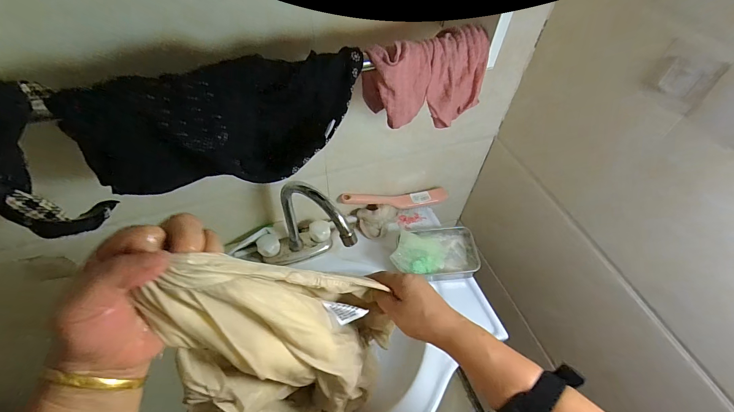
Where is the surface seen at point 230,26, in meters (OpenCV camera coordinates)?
(-0.155, -0.203, 0.382)

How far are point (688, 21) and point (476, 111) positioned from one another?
11.60 inches

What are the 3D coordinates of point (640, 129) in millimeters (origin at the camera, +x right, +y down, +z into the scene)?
(331, -92, 409)

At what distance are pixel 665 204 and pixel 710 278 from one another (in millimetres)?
96

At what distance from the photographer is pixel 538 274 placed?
2.311ft

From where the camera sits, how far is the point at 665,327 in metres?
0.458

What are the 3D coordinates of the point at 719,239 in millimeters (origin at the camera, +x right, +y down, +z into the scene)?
(385, 37, 369)

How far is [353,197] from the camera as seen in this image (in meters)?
0.670

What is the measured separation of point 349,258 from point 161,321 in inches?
18.10

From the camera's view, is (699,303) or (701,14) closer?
(701,14)

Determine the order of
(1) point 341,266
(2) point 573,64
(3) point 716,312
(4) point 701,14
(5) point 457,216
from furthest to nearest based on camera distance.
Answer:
(5) point 457,216, (1) point 341,266, (2) point 573,64, (3) point 716,312, (4) point 701,14

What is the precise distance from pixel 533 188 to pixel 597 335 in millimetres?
277

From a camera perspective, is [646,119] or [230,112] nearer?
[230,112]

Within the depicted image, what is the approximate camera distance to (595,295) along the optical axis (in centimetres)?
57.6

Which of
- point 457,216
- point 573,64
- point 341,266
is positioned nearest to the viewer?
point 573,64

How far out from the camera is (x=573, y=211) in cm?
55.8

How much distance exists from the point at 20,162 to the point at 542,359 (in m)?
0.882

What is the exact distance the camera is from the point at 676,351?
452mm

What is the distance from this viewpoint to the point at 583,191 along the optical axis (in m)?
0.522

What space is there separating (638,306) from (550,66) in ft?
1.238

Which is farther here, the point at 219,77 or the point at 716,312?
the point at 716,312

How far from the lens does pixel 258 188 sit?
0.600 m

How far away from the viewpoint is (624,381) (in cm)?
55.2
